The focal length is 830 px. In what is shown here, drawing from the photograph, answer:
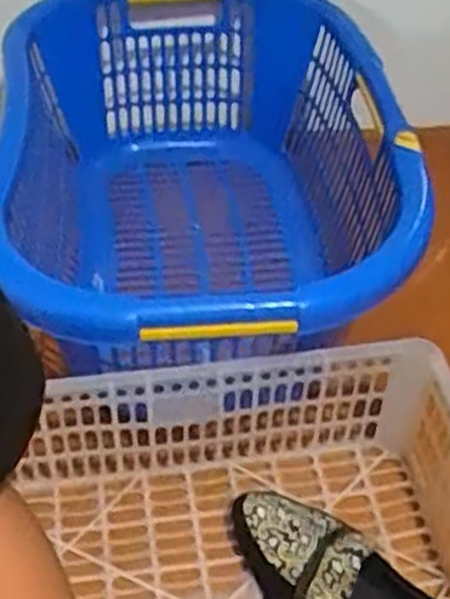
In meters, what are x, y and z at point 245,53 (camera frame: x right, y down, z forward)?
(0.027, -0.327, 1.105)

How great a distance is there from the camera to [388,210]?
31.60 inches

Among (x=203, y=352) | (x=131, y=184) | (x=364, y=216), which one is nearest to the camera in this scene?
(x=203, y=352)

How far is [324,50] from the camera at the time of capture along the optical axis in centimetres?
100.9

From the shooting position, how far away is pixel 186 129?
118.0cm

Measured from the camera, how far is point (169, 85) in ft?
3.749

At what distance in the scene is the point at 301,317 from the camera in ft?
2.131

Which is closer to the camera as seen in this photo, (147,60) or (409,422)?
(409,422)

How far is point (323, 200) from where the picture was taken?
998 millimetres

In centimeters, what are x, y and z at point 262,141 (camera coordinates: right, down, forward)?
(5.2, -22.0, 115.5)

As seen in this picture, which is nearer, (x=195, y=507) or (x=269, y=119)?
(x=195, y=507)

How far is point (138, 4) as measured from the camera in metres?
1.056

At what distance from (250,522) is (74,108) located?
2.040 ft

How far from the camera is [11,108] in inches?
38.52

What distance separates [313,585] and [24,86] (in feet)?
2.136

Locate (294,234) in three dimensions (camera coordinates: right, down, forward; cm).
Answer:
(8.5, -8.0, 103.0)

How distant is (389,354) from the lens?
28.62 inches

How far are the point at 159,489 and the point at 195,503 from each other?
37 millimetres

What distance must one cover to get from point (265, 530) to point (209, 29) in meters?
0.679

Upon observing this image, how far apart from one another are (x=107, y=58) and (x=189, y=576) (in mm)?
687

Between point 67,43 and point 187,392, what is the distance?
1.836 ft

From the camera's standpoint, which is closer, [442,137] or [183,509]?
[183,509]

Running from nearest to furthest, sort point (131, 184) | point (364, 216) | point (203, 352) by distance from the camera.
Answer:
point (203, 352) → point (364, 216) → point (131, 184)
